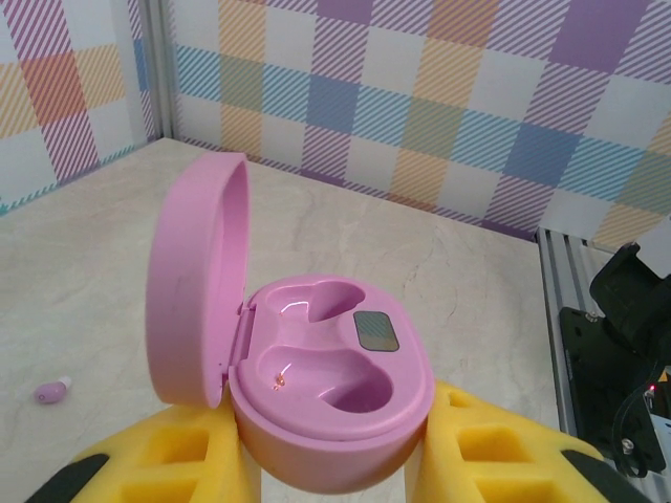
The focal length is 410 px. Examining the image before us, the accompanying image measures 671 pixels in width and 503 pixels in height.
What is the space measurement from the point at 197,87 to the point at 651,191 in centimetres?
79.3

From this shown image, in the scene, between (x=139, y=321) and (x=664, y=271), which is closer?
(x=664, y=271)

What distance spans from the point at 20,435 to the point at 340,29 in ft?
2.134

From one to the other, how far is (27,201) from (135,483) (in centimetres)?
70.0

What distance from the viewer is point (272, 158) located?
2.667 ft

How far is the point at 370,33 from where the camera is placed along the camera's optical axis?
2.089 feet

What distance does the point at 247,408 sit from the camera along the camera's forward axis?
69 mm

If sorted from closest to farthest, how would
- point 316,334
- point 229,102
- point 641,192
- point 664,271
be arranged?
point 316,334 < point 664,271 < point 641,192 < point 229,102

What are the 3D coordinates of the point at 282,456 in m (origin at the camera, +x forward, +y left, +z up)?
(0.067, 0.008, -0.033)

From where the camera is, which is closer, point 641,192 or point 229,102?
point 641,192

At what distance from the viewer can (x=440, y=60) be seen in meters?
0.624

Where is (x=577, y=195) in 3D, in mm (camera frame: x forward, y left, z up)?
(658, -399, 93)

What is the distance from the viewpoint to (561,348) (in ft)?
1.550

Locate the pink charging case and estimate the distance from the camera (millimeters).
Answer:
(337, 387), 80 millimeters

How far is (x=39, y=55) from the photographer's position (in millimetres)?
564

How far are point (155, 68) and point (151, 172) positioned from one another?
0.221 meters

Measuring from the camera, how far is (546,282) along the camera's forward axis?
1.891 ft

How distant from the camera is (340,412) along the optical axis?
0.067m
